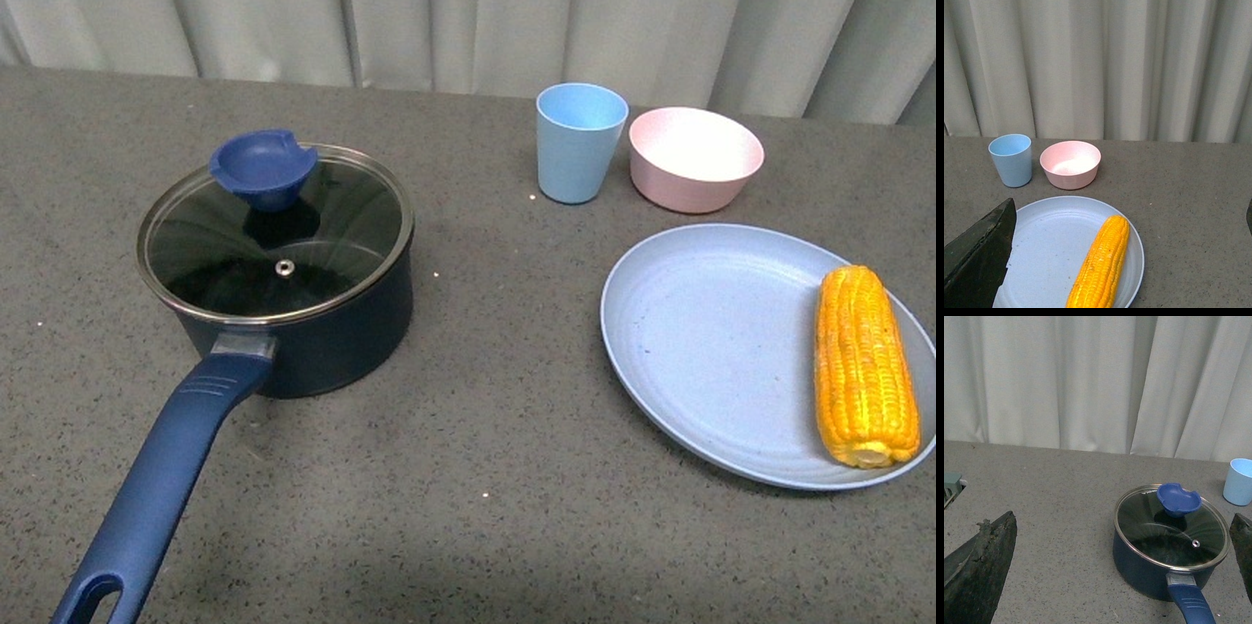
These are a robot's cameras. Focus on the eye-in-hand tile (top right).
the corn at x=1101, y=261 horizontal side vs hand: left
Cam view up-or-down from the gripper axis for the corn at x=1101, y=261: down
